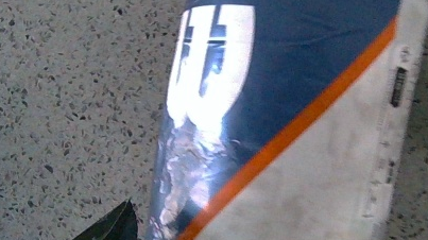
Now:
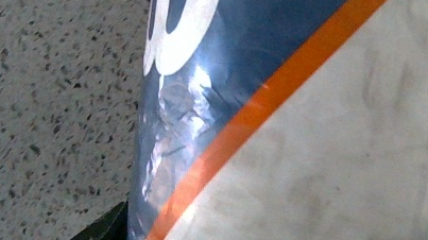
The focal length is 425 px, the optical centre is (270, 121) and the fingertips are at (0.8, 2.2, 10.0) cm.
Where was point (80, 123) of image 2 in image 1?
[85, 147]
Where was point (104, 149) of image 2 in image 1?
[104, 167]
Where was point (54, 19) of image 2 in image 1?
[64, 66]
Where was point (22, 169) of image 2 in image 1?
[39, 184]
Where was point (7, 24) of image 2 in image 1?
[26, 70]
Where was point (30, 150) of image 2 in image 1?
[45, 169]
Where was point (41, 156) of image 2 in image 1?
[54, 174]
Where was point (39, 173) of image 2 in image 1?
[53, 187]
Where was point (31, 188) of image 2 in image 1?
[46, 199]
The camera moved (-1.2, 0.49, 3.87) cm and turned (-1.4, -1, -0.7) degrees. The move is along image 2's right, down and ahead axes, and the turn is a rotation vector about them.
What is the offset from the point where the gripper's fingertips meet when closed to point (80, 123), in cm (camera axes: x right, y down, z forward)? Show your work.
Match in image 1: (85, 147)
Lens distortion: small, but the point shifts too little to triangulate reliably
Estimated depth ≈ 13.5 cm
Right of the camera = (x − centre x) × depth ÷ focal length = (80 − 270) × 13.5 ÷ 425 = -6.0 cm
Down from the camera = (y − centre y) × depth ÷ focal length = (123 − 121) × 13.5 ÷ 425 = 0.1 cm
Offset = (right, down, depth) − fingertips = (-6.0, 0.1, 13.5) − (0.8, 2.2, 10.0) = (-6.8, -2.1, 3.5) cm
If I closed now, would that point be between the fingertips? no
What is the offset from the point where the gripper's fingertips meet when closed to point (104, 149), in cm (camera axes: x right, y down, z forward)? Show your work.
Match in image 1: (104, 167)
Lens distortion: small
Without the rotation = (104, 167) rotated by (1.4, 1, 0.7) degrees = (112, 154)
Parallax in x = 112 − 104 = 8 px, too small to triangulate
Estimated depth ≈ 13.4 cm
Right of the camera = (x − centre x) × depth ÷ focal length = (104 − 270) × 13.4 ÷ 425 = -5.2 cm
Down from the camera = (y − centre y) × depth ÷ focal length = (149 − 121) × 13.4 ÷ 425 = 0.9 cm
Offset = (right, down, depth) − fingertips = (-5.2, 0.9, 13.4) − (0.8, 2.2, 10.0) = (-6.0, -1.3, 3.4) cm
If I closed now, would that point be between the fingertips? no
